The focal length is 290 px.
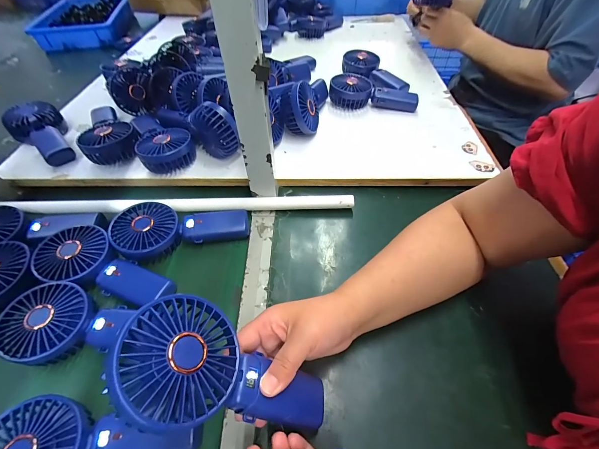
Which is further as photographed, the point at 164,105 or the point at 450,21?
the point at 450,21

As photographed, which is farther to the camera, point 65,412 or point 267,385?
point 65,412

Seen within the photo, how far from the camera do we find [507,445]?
26.1 cm

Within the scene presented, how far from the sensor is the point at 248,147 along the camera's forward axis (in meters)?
0.379

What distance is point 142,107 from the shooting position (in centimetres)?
56.8

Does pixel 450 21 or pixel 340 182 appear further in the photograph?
pixel 450 21

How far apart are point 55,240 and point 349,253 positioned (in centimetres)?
39.0

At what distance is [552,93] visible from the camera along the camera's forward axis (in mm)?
625

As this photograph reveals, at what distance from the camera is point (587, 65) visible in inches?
21.77

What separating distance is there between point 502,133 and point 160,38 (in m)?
1.013

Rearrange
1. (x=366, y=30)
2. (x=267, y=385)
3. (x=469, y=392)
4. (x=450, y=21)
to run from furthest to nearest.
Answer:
(x=366, y=30) → (x=450, y=21) → (x=469, y=392) → (x=267, y=385)

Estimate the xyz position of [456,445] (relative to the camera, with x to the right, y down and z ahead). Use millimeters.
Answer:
(147, 206, 263)

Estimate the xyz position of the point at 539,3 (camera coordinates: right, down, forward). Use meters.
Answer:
(0.498, -0.458, 0.588)

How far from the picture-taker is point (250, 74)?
304 millimetres

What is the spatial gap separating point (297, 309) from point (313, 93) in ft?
1.412

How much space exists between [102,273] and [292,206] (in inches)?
10.44

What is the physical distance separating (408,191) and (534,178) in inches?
9.59

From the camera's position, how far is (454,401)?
0.284 metres

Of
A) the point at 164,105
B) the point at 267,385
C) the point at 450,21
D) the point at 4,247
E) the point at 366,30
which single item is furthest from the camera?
the point at 366,30

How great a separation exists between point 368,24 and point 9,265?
1080 millimetres

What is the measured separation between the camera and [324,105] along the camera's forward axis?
60.9 centimetres

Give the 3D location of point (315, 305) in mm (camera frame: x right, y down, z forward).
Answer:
(15, 75, 263)

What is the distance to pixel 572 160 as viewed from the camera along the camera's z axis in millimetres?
214
